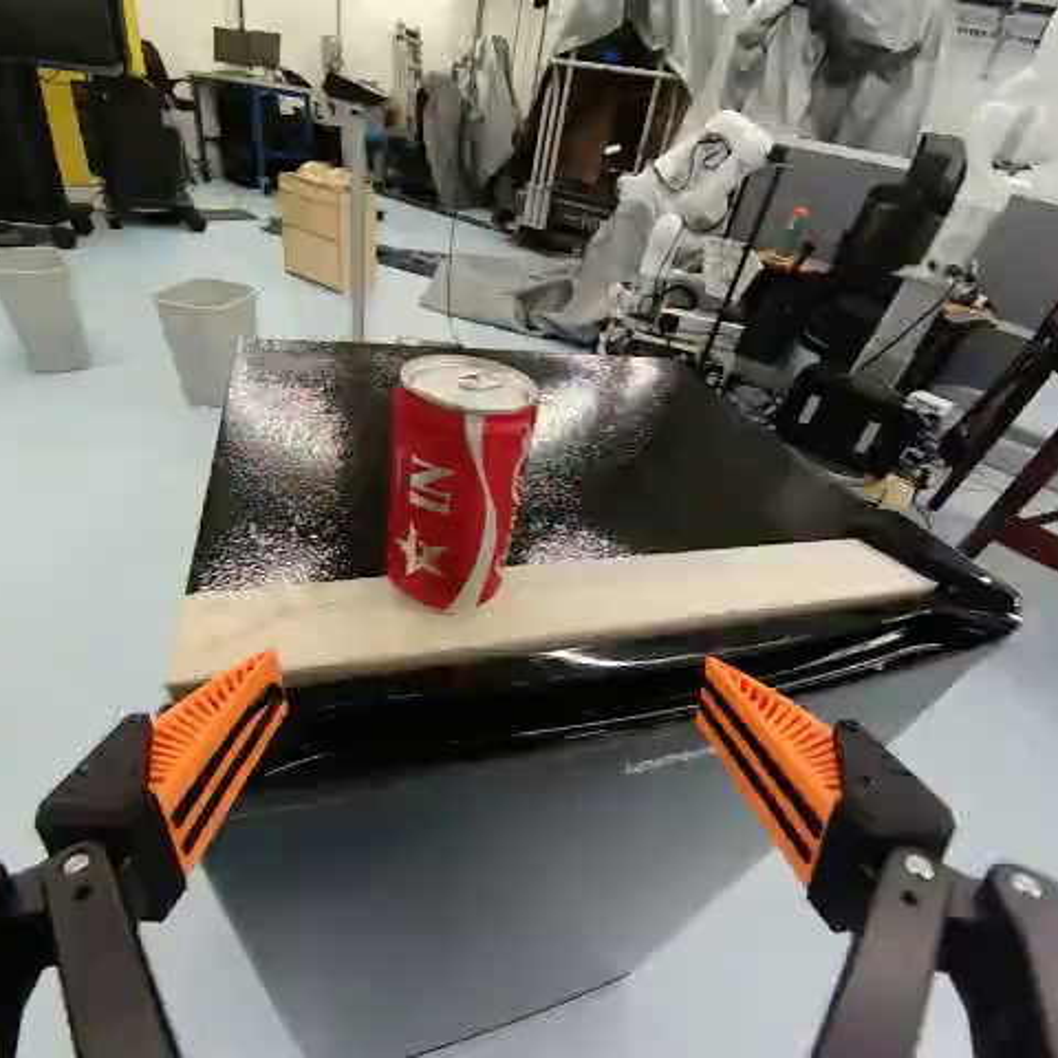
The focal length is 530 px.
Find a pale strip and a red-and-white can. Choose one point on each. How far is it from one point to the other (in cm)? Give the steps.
Pale strip: pixel (336, 629), depth ≈ 24.4 cm
Red-and-white can: pixel (463, 408), depth ≈ 18.9 cm
Gap across the image ≈ 10.7 cm
Depth gap = 24.4 - 18.9 = 5.5 cm
Total distance = sqrt(gap across the image^2 + depth gap^2) = sqrt(10.7^2 + 5.5^2) = 12.0 cm
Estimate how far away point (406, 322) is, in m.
3.08
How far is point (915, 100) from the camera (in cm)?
294.3
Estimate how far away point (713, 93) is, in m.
2.86
